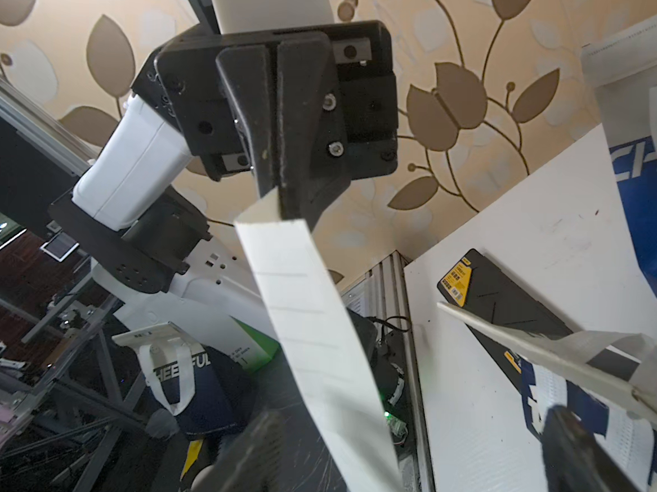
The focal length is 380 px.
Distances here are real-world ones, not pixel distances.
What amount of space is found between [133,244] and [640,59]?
516mm

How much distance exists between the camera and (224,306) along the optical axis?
1.636 ft

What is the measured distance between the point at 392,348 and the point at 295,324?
0.568 m

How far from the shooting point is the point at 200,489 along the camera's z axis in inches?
3.03

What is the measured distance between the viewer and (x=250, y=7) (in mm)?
188

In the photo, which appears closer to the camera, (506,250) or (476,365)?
(476,365)

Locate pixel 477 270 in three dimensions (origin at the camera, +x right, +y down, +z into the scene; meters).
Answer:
(0.242, 0.036, 0.579)

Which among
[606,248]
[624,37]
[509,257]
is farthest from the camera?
[509,257]

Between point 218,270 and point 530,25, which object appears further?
point 530,25

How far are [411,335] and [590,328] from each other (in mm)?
294

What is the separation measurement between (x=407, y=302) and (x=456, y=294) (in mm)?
141

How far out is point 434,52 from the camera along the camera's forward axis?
0.631 metres

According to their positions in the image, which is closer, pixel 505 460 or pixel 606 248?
pixel 505 460

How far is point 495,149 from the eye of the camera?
2.341 feet

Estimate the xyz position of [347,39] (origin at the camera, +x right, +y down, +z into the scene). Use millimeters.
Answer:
(10, -99, 189)

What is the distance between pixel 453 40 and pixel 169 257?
1.786 feet

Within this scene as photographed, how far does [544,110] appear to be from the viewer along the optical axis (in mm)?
662

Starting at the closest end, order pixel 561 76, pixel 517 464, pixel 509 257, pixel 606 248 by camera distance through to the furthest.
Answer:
pixel 517 464 → pixel 606 248 → pixel 509 257 → pixel 561 76

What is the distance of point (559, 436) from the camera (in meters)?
0.083

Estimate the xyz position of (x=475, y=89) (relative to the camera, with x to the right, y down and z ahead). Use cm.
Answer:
(27.7, -27.6, 65.6)

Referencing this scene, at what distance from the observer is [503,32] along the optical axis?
0.599 metres

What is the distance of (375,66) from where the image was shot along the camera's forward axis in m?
0.194

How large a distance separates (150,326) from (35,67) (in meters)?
0.438
